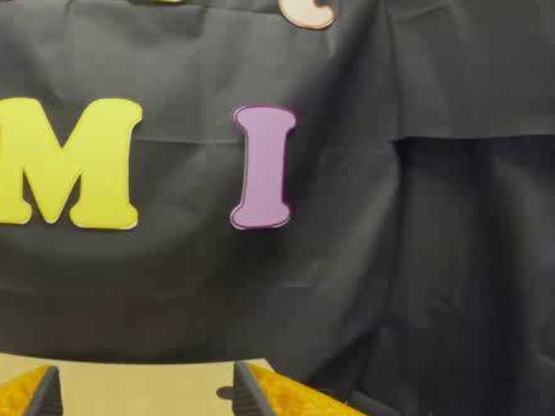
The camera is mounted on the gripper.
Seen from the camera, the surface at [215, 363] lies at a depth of 93.7 centimeters.
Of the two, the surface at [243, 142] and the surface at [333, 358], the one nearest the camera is the surface at [243, 142].
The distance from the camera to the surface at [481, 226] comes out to 96.7 centimeters.
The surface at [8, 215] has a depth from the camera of 74.0 centimeters.
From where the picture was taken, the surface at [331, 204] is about 105.8 centimeters away.
